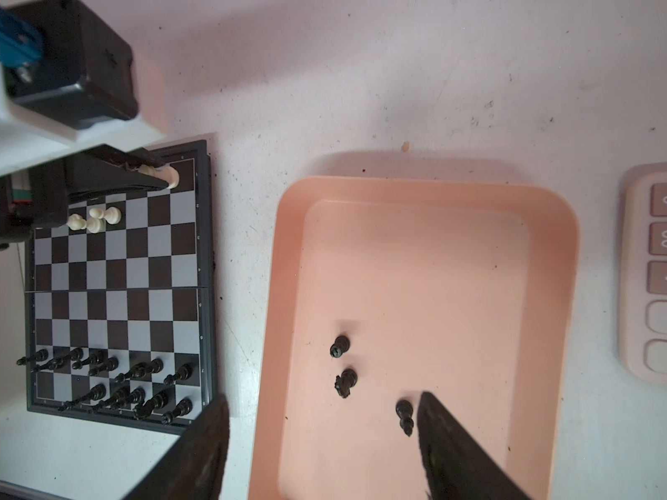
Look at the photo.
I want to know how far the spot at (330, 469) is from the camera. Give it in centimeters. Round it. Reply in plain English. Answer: The range from the camera to the spot at (330, 469) is 23 cm.
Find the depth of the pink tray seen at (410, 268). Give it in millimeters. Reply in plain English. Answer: The z-distance from the camera to the pink tray seen at (410, 268) is 220 mm.
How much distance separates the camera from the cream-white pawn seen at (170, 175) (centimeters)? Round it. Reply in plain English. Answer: The camera sees the cream-white pawn seen at (170, 175) at a depth of 23 cm.
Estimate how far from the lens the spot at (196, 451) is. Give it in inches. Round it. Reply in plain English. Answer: From the lens, the spot at (196, 451) is about 3 in away.
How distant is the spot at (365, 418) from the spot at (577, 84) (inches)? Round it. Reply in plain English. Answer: The straight-line distance between the spot at (577, 84) and the spot at (365, 418) is 11 in.
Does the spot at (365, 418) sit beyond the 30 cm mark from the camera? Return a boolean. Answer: False
